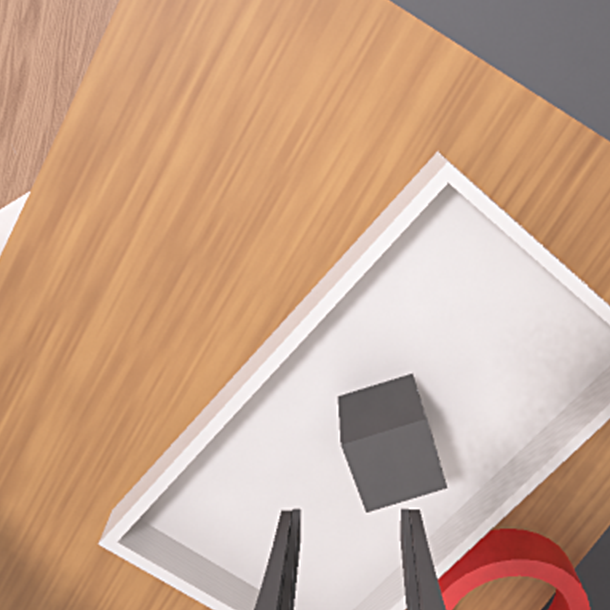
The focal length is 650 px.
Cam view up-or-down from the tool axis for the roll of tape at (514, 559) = down
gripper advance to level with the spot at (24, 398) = 194 millimetres
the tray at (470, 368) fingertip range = 230 millimetres
